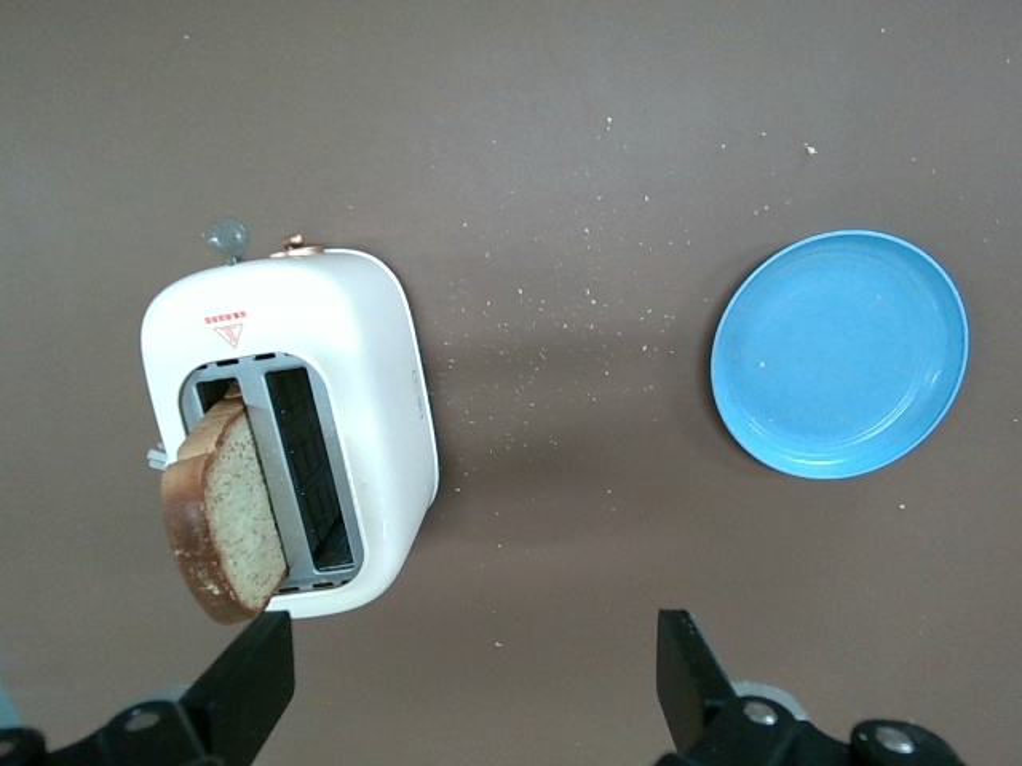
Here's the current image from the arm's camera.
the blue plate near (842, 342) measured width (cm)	19.6
